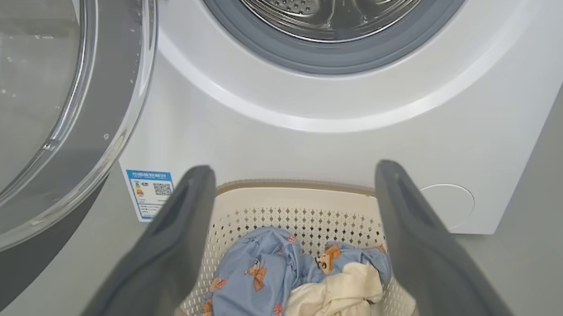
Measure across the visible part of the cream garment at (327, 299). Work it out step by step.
Real size ~ 11.3 cm
Edges: (289, 299), (380, 299)
Size in the image = 380 - 289 = 91 px
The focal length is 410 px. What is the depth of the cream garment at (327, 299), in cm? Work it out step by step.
Depth = focal length * real size / size in the image = 410 * 11.3 / 91 = 50.9 cm
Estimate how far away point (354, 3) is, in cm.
49.6
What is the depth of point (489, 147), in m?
0.542
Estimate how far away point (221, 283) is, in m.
0.492
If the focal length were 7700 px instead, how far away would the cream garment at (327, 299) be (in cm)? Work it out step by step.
Depth = focal length * real size / size in the image = 7700 * 11.3 / 91 = 956.2 cm
